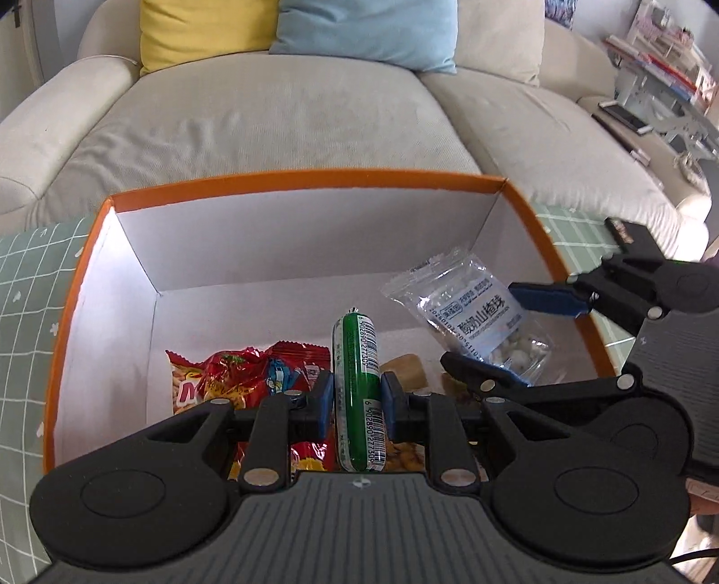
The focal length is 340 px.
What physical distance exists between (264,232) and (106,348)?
0.14m

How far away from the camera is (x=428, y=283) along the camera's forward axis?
0.626 feet

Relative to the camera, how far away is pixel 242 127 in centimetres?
40.5

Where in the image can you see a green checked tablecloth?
(27, 287)

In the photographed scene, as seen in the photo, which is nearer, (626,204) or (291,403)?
(291,403)

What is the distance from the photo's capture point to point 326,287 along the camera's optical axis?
282 millimetres

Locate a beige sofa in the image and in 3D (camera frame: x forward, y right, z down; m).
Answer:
(279, 121), at (0.421, -0.117, -0.256)

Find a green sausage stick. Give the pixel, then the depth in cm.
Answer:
[358,382], 13.5 cm

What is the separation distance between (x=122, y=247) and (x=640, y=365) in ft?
0.96

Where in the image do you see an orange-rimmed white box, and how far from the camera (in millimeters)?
[314, 178], 200 millimeters

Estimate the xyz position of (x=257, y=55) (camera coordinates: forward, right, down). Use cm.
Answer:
(58.7, -23.7, -55.9)

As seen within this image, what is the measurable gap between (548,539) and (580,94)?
1419 millimetres

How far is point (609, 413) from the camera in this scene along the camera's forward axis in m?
0.09

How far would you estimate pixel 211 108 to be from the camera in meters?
0.43

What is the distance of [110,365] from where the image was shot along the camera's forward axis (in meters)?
0.16

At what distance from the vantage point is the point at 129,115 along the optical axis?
0.41 m

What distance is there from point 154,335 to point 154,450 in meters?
0.21

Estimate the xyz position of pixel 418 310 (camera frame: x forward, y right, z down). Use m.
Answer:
(0.182, 0.031, 0.005)

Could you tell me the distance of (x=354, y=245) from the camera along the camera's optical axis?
260 millimetres

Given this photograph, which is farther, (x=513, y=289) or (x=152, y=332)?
(x=152, y=332)

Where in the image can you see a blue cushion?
(369, 32)

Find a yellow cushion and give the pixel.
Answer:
[202,27]

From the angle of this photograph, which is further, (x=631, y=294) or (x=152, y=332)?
(x=152, y=332)
